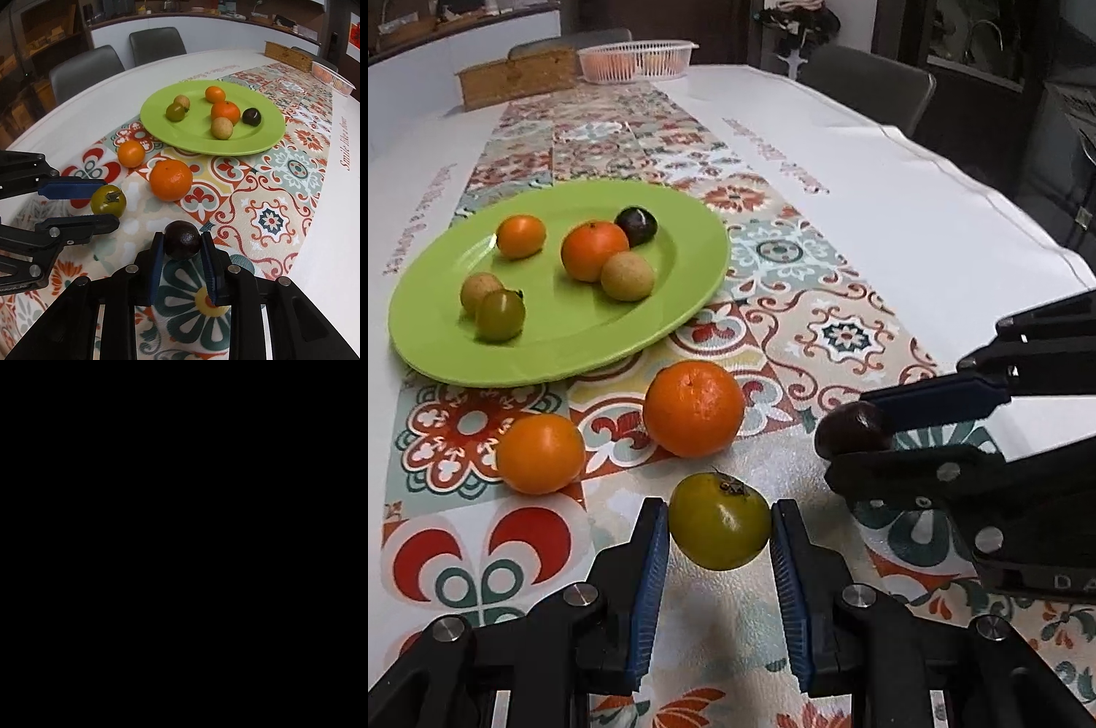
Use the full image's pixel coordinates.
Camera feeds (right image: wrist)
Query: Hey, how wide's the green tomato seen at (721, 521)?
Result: Maybe 2.9 centimeters.
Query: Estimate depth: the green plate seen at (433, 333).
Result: It's 21.3 centimeters away.
